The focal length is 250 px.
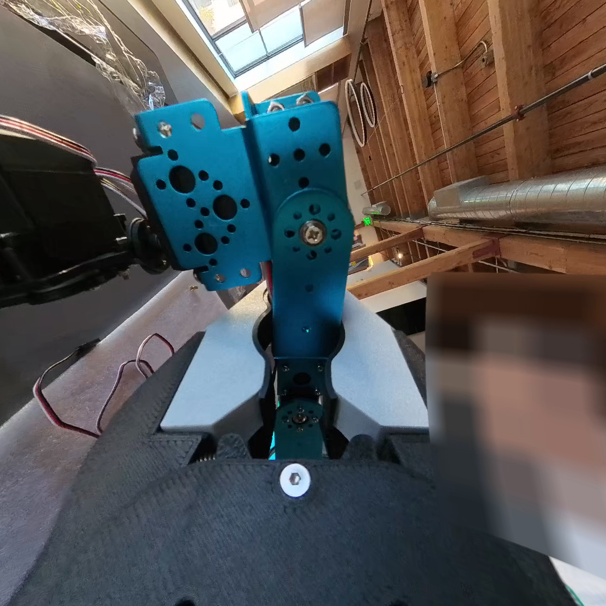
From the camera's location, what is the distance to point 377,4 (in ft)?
15.309

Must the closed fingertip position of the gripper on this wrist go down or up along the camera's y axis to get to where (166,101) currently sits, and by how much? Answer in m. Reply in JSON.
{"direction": "up", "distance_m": 0.314}

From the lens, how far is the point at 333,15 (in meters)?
4.651

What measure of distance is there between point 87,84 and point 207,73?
6345 mm

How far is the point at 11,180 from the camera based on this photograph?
7.1cm

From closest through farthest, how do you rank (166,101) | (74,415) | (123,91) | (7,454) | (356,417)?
(356,417) < (7,454) < (74,415) < (123,91) < (166,101)

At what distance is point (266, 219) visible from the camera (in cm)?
8.4

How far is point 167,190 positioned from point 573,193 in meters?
2.480

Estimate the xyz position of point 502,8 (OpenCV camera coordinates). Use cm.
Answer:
(169.1, -249.5, 215.7)

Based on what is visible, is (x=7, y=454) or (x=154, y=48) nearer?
(x=7, y=454)

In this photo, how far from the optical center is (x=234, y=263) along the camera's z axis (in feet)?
0.301

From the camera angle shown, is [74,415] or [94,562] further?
[74,415]

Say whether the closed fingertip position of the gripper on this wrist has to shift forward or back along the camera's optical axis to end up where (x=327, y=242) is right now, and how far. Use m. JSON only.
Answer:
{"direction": "back", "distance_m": 0.074}

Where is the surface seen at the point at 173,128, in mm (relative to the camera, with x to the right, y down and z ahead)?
(-37, -50, 73)

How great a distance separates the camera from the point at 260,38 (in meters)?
4.776

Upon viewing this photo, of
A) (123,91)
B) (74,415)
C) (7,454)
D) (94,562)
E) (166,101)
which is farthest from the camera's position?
(166,101)

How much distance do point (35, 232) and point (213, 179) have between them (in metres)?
0.054

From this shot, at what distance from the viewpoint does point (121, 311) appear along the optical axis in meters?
0.208

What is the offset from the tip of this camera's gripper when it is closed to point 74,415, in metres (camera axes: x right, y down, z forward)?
(-0.137, 0.082, 0.001)

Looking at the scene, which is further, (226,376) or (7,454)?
(7,454)

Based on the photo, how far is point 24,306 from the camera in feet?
0.488

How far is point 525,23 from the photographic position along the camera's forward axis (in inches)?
85.63

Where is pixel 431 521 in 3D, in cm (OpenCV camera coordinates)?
(2.3, 3.8, 4.5)

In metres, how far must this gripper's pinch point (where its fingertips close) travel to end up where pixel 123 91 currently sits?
0.357

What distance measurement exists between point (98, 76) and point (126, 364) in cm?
31.5

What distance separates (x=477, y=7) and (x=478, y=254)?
2649mm

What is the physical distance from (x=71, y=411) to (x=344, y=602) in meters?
0.187
